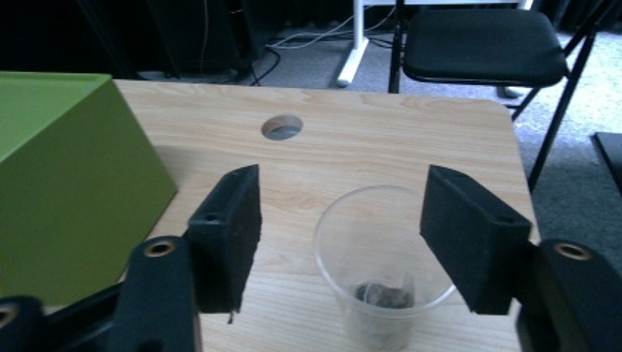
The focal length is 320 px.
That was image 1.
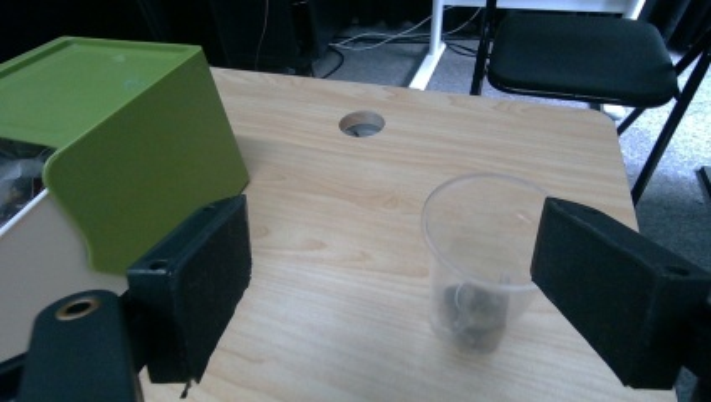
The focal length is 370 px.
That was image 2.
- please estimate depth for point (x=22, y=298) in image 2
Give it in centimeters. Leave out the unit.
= 17.1
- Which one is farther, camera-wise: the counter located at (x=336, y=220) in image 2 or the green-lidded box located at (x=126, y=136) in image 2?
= counter
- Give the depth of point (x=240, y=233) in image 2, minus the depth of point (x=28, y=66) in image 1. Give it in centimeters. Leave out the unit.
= -103.4
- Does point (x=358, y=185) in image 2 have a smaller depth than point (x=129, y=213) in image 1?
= No.
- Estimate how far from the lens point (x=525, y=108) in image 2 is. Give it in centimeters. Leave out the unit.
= 39.3
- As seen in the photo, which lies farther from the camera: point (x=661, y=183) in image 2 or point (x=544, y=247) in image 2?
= point (x=661, y=183) in image 2
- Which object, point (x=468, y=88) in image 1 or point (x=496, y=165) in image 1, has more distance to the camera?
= point (x=468, y=88) in image 1
